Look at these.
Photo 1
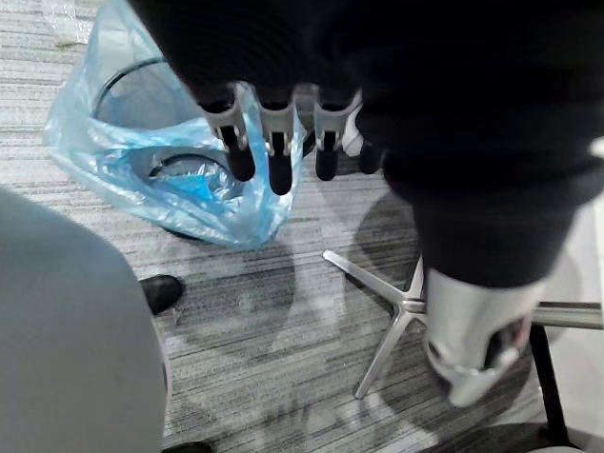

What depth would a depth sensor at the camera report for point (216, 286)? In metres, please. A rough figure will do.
Point (216, 286) sits about 0.57 m away.
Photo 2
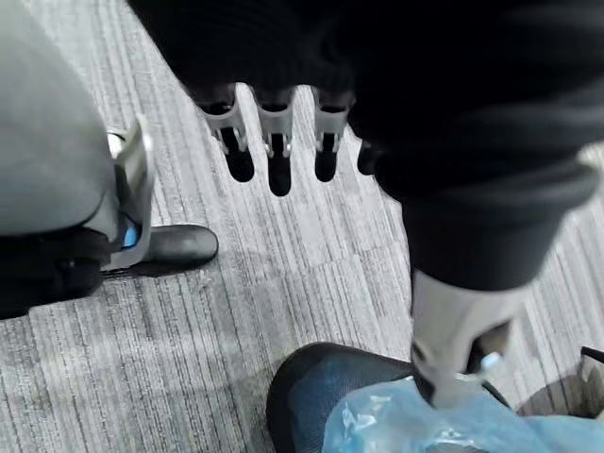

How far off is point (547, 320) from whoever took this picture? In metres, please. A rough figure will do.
Estimated at 0.68 m.
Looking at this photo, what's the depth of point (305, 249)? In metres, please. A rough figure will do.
0.49 m or so.
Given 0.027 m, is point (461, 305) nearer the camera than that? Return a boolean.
false
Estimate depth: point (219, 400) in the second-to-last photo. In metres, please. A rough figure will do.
It's roughly 0.54 m from the lens.
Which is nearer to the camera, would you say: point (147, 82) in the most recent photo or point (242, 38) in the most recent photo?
Going with point (242, 38) in the most recent photo.
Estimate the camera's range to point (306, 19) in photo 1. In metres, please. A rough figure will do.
Around 0.05 m.
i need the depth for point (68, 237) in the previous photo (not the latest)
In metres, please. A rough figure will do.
That's 0.16 m.
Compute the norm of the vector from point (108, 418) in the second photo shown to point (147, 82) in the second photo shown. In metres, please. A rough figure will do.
They're about 0.47 m apart.
